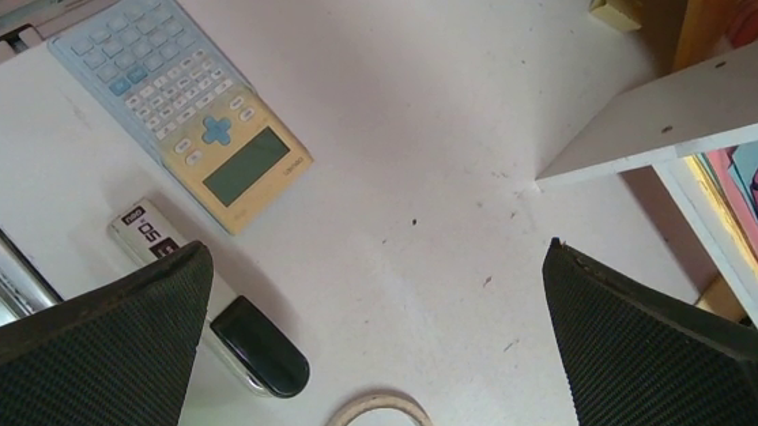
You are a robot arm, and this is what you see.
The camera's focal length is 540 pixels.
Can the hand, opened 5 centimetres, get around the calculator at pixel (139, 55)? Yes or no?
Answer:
no
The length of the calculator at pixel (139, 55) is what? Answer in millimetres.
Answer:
Around 160 millimetres long.
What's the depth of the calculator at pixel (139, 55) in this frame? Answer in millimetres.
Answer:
It's about 338 millimetres away.
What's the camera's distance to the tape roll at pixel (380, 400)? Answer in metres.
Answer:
Its depth is about 0.378 metres.
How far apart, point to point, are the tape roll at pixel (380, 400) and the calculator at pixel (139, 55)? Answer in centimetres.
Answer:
About 28.4 centimetres apart.
